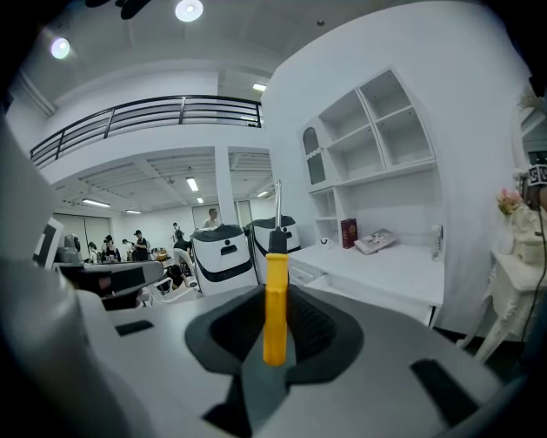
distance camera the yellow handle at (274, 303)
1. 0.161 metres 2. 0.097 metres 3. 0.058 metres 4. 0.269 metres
2
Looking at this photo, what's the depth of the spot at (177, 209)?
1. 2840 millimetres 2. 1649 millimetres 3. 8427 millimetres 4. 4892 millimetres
4
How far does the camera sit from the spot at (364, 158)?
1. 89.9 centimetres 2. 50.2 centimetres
1
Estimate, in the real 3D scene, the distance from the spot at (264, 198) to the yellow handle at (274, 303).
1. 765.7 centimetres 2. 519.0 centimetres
2
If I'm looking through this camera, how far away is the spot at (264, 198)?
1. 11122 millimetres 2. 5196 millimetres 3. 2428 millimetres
2
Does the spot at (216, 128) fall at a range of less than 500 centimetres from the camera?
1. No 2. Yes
2
